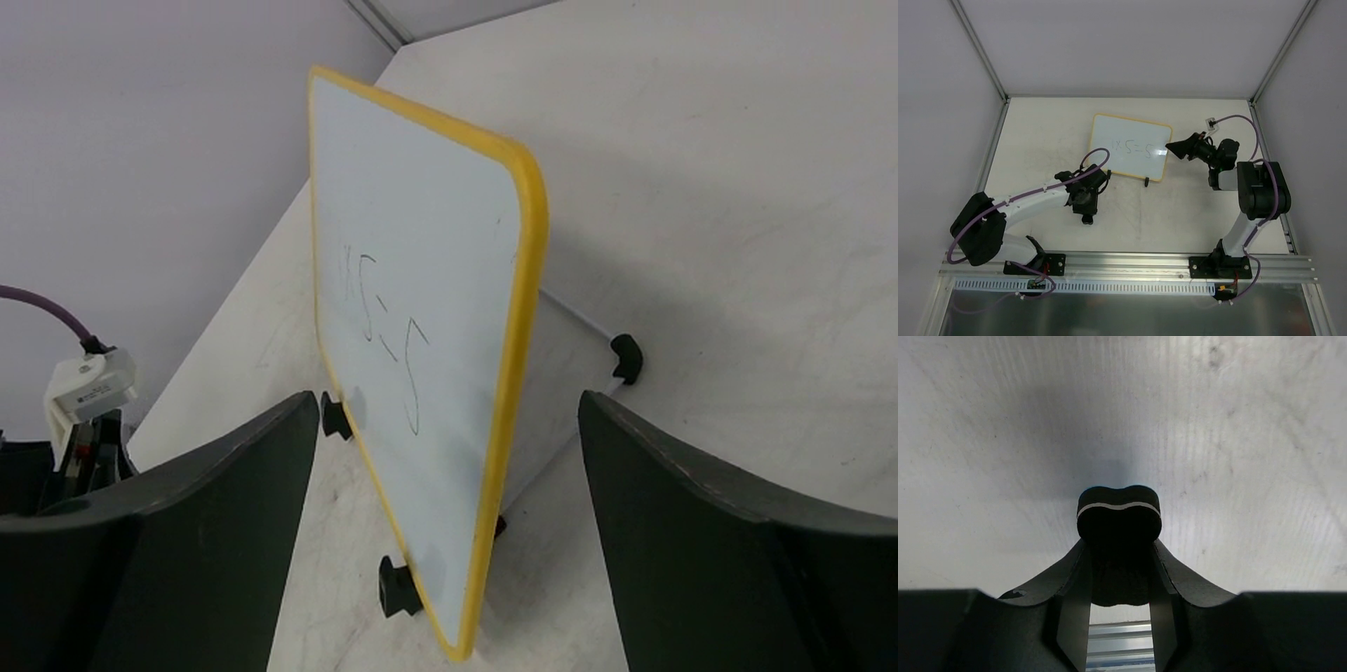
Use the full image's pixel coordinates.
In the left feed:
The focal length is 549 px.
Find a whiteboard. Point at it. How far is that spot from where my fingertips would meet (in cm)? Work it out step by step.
Where the fingertips would meet: pixel (444, 407), depth ≈ 14.9 cm
Whiteboard: pixel (408, 252), depth ≈ 22.0 cm
Ahead = object depth − fingertip depth = 22.0 − 14.9 = 7.1 cm
Right of the fingertips ≈ -1.6 cm
Down from the fingertips ≈ -5.4 cm
Straight-line distance = √(ahead² + right² + down²) = √(7.1² + (-1.6)² + (-5.4)²) = 9.1 cm
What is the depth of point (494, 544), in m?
0.270
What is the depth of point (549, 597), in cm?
23.7
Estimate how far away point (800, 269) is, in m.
0.228
